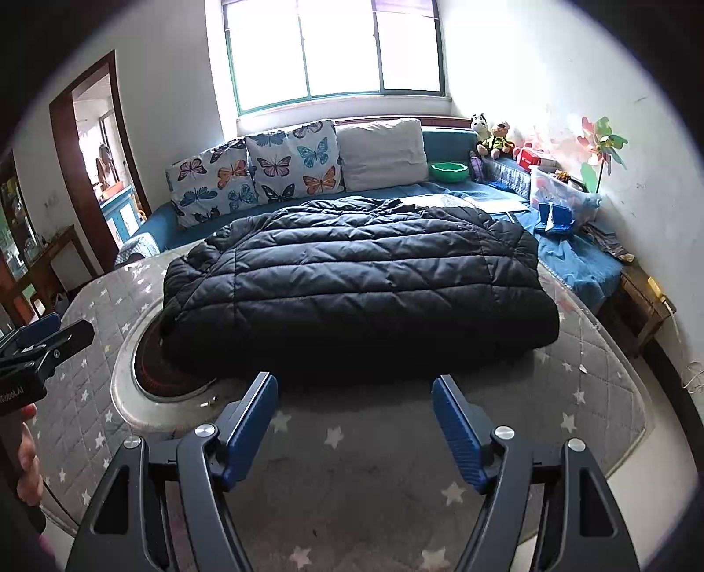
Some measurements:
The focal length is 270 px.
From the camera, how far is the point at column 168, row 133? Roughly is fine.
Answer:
Approximately 48 inches
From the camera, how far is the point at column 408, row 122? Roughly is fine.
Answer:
Approximately 56 inches
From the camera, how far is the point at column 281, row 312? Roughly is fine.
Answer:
Approximately 9 inches
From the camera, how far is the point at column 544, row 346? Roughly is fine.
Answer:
Approximately 10 inches
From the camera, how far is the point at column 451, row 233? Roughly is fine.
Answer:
Approximately 11 inches
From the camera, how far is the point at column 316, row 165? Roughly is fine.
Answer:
Approximately 56 inches
